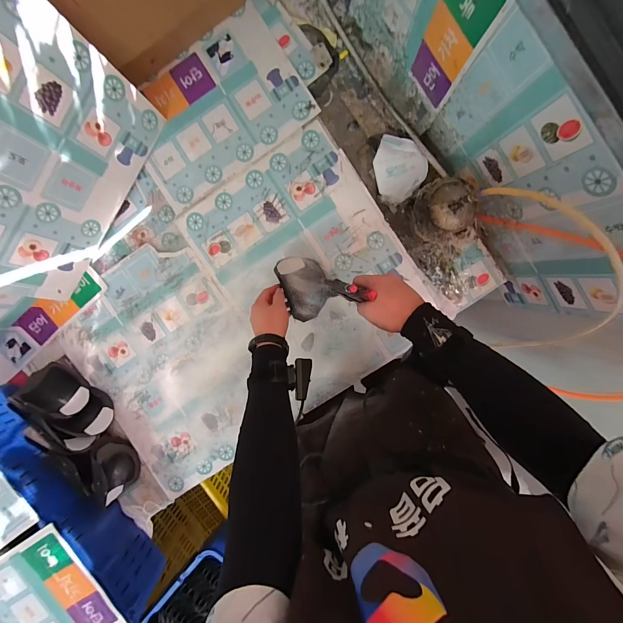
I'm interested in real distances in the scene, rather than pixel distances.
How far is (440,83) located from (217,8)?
1.634 feet

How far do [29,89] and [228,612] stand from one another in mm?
741

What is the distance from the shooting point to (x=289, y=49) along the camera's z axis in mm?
650

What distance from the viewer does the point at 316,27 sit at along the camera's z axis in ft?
2.13

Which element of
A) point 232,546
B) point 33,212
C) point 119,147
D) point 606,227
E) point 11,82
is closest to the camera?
point 232,546

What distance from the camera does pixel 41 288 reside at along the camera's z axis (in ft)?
2.12

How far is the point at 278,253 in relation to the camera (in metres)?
0.68

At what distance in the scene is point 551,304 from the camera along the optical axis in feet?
2.01

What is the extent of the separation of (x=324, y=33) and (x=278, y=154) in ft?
0.88

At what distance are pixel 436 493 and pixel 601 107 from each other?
45.0cm

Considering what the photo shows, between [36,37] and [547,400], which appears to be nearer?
[547,400]

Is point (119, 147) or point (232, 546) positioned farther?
point (119, 147)

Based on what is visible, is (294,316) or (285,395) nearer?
(285,395)

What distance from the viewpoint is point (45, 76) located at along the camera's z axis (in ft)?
1.57

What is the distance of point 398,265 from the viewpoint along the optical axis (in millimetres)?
673

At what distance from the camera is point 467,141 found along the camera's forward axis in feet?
1.80

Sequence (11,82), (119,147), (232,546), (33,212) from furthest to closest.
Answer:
(119,147) > (33,212) > (11,82) > (232,546)

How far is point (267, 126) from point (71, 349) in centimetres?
68.6

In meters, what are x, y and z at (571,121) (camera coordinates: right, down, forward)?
(0.320, -0.233, 0.373)

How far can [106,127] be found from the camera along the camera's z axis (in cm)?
58.5

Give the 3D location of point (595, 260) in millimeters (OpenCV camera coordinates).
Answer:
(426, -76, 455)

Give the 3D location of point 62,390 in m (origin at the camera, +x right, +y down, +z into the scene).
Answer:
(-0.565, 0.180, 0.686)

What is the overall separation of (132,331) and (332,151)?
2.016ft
